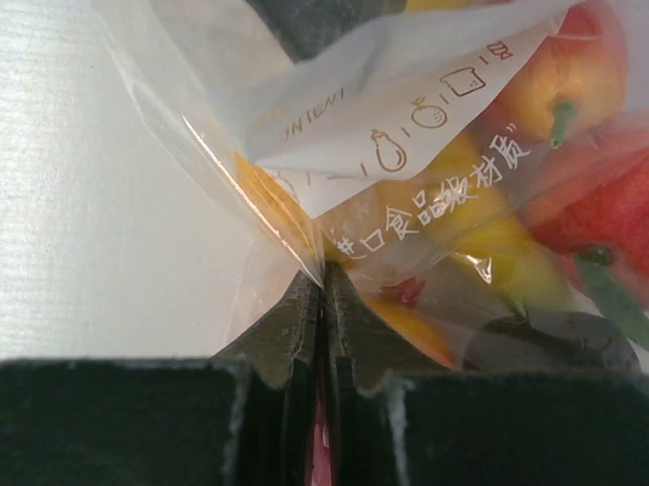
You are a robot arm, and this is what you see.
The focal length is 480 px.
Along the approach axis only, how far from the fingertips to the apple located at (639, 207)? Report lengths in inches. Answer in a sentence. Measured along the approach axis, the fingertips are short of the apple located at (639, 207) by 0.5 in.
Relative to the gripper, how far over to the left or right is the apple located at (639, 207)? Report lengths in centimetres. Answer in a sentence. Taken left-right from the claw, the apple located at (639, 207) is located 9.9 cm right.
